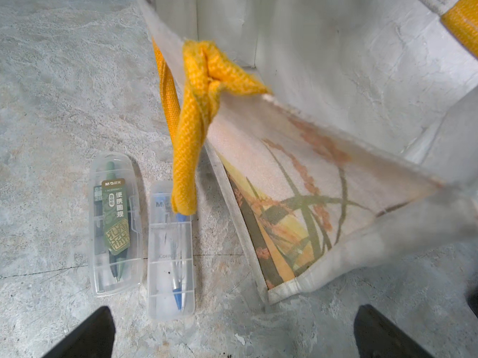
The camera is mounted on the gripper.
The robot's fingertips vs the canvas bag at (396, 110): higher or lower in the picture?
lower

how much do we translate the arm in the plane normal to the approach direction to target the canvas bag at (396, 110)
121 millimetres right, 54 millimetres up

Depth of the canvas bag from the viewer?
about 177 millimetres

